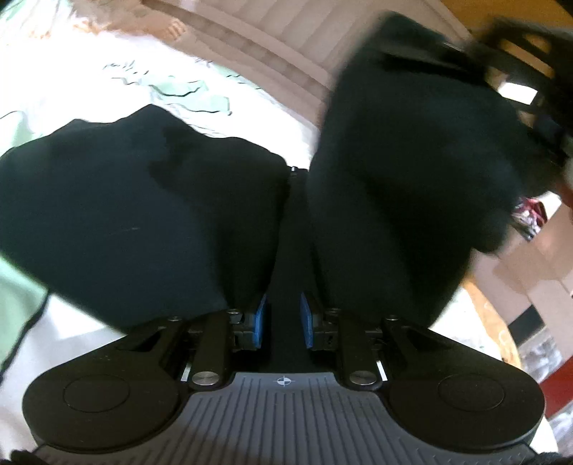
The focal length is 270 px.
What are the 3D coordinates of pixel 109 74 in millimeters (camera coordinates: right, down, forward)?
(-254, -241, 270)

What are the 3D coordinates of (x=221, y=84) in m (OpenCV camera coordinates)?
(-0.161, -0.404, 0.599)

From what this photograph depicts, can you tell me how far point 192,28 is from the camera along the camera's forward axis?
89.9 centimetres

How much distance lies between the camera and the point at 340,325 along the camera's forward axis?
3.57 inches

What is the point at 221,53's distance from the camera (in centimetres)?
96.0

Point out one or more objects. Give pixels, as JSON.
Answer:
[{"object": "large black garment", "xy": [125, 200]}]

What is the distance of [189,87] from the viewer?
45.6 centimetres

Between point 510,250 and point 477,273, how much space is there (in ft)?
0.466

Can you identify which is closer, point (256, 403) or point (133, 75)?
point (256, 403)

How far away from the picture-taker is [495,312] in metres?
0.519

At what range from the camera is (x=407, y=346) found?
0.072 metres

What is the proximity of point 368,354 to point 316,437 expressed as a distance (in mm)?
34

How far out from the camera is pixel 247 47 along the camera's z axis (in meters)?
1.000

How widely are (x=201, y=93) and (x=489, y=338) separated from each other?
30.73 inches

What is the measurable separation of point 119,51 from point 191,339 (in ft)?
2.131

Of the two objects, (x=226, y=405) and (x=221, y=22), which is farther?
(x=221, y=22)

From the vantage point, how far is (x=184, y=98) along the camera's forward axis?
0.399m

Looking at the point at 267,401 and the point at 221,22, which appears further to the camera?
the point at 221,22
